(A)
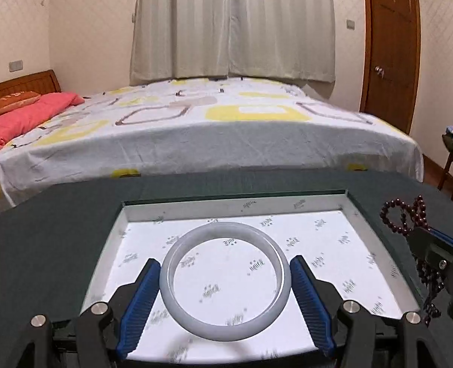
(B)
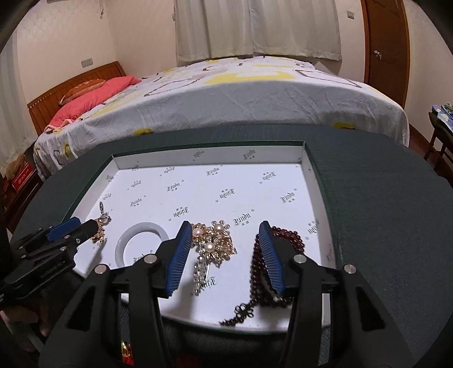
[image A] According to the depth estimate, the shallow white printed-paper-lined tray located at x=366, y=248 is 9.8 inches from the camera.
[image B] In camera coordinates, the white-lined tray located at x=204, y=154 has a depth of 9.7 inches.
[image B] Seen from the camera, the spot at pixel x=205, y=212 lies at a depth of 7.6 inches.
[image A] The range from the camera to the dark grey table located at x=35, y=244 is 10.5 inches.
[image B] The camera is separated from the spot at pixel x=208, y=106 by 16.1 inches.
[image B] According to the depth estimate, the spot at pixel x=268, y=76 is 15.8 inches from the camera.
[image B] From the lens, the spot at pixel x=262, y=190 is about 8.1 inches away.
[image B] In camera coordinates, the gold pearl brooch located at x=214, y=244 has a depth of 5.8 inches.
